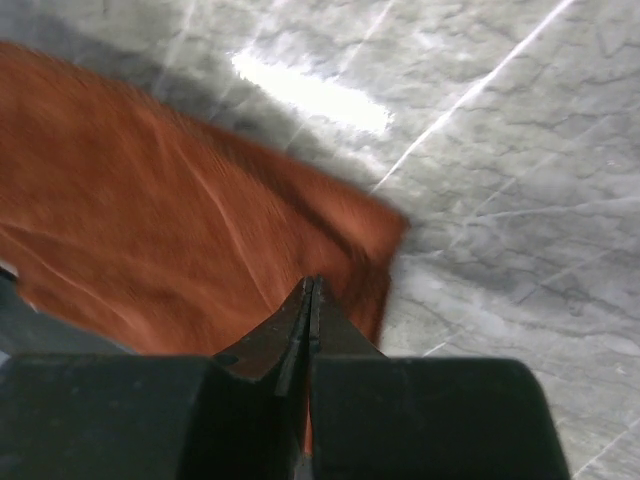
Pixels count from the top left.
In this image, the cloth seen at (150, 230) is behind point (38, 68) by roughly 39mm.
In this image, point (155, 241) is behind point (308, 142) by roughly 55mm.
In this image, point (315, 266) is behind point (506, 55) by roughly 56mm.
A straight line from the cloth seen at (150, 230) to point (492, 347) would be 186mm long.
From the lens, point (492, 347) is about 179mm away.
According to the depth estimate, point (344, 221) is 169mm from the camera.
